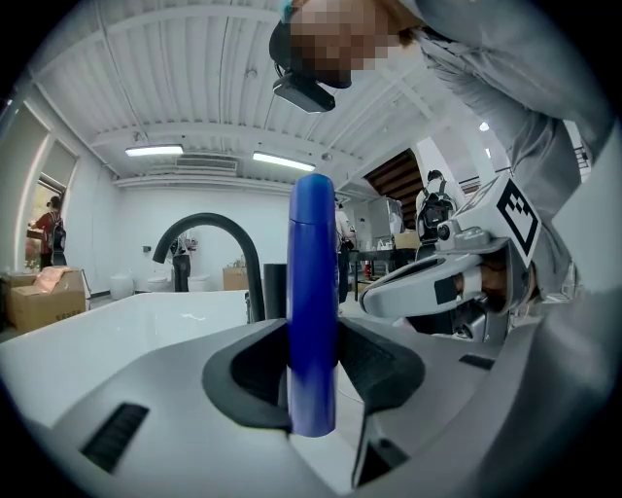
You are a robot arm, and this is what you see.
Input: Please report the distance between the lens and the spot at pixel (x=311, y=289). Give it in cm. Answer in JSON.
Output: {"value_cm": 7.7}
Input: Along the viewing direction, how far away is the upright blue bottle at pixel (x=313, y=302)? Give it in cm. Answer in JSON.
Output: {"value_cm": 7.6}
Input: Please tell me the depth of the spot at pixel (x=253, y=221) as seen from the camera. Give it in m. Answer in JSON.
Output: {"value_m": 3.240}
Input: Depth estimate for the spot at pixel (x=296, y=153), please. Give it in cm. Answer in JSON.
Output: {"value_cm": 254.7}
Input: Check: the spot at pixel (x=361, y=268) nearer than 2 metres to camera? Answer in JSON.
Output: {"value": false}
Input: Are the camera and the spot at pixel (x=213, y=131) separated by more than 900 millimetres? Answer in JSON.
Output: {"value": true}
